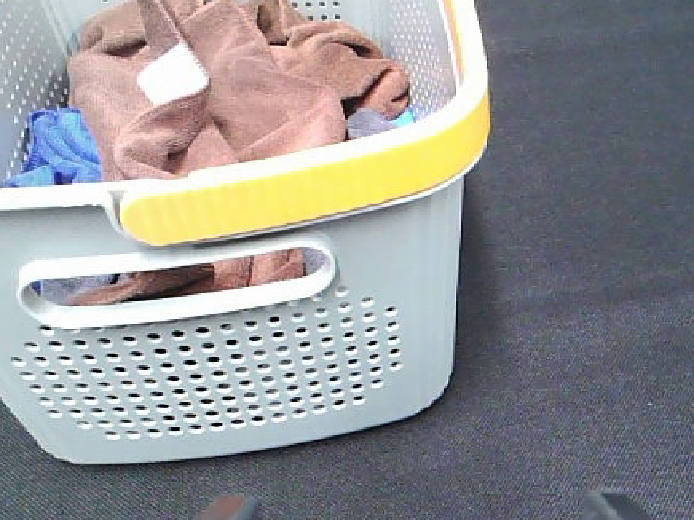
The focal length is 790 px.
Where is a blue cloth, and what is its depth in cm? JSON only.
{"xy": [64, 150], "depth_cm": 47.6}
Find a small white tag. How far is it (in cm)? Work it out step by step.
Location: (174, 75)
Edges: (146, 96), (198, 61)
Size in the image = sqrt((198 - 146)**2 + (96 - 61)**2) = 63 px
True size ~ 3.5 cm
Distance = focal length * true size / size in the image = 790 * 3.5 / 63 = 43.9 cm
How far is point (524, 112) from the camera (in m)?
0.617
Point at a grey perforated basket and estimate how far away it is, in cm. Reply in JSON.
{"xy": [342, 350], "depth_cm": 36.6}
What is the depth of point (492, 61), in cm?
66.5
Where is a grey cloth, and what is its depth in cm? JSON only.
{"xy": [693, 334], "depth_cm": 46.4}
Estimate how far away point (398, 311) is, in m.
0.356
